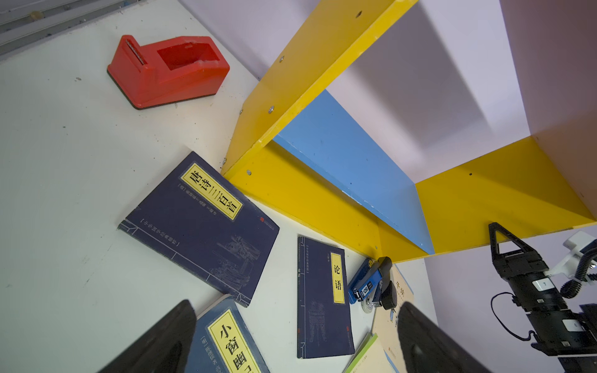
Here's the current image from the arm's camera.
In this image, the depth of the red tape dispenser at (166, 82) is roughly 292 millimeters.
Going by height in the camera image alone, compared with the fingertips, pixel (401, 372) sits lower.
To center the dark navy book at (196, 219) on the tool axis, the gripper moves 142 millimeters left and 81 millimeters down.
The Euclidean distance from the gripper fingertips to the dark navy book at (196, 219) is 248 millimeters.
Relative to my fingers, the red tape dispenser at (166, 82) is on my left.
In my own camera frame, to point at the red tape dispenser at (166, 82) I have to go up.
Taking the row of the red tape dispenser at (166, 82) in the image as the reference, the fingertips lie below it.
